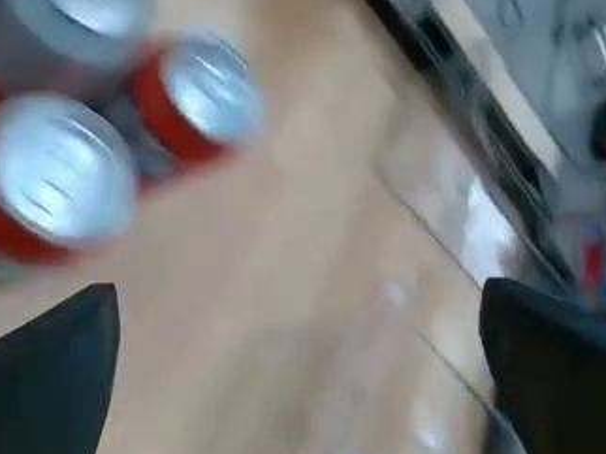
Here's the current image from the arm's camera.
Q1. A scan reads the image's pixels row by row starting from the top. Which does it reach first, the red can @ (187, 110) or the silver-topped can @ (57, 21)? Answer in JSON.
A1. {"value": "the silver-topped can"}

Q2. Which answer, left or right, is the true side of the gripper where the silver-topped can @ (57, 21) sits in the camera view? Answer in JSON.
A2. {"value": "left"}

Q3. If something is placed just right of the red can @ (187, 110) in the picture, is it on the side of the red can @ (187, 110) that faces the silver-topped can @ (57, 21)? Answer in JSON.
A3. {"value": "no"}

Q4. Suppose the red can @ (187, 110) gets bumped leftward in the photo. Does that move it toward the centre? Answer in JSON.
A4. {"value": "no"}

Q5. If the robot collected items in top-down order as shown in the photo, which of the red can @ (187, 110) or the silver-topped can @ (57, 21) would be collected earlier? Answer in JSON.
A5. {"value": "the silver-topped can"}

